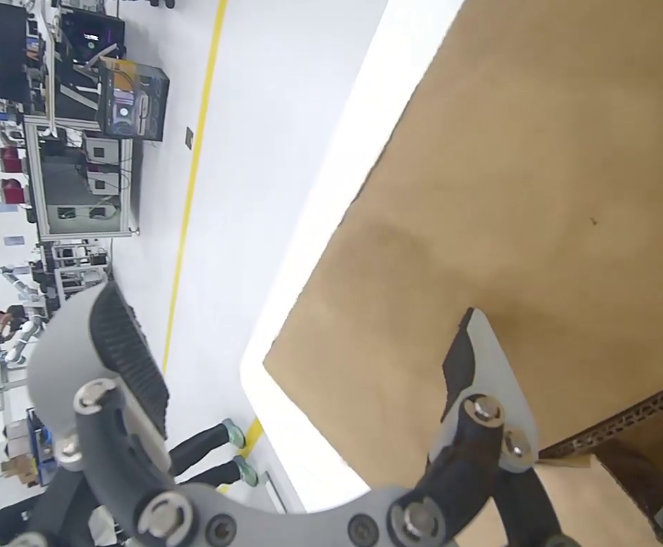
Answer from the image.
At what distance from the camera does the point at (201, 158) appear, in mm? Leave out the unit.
2019

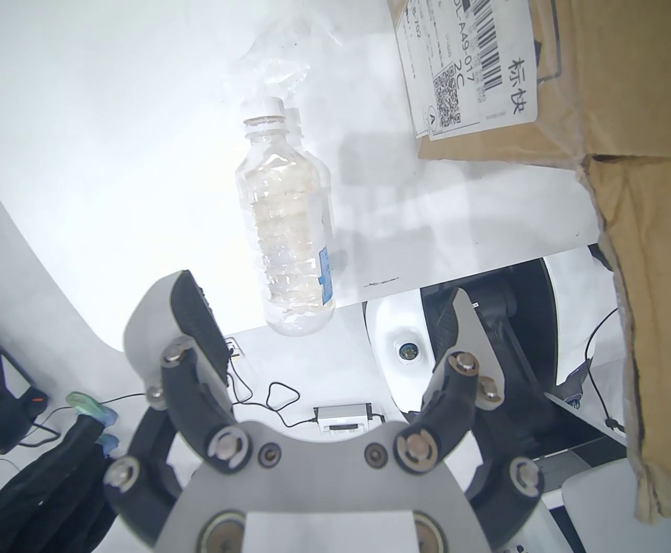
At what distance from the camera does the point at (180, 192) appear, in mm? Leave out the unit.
227

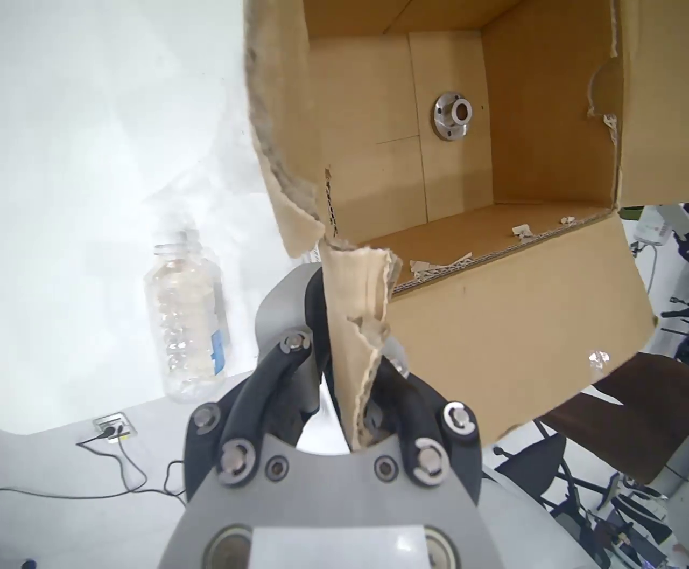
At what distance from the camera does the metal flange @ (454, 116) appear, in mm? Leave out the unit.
305

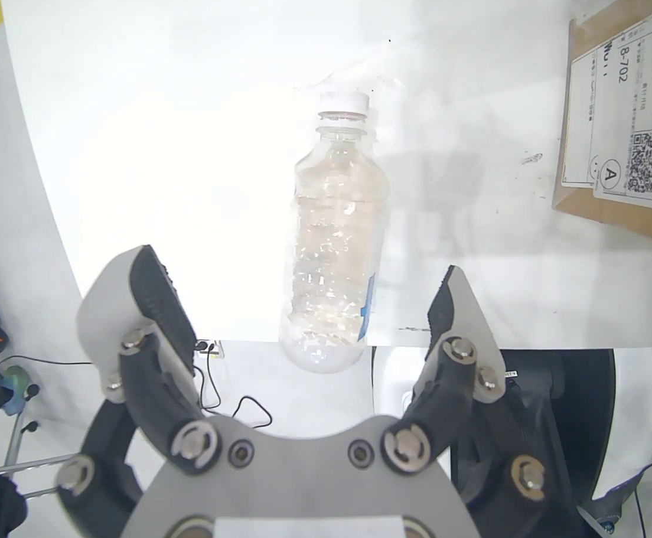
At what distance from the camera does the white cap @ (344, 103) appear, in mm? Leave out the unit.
152

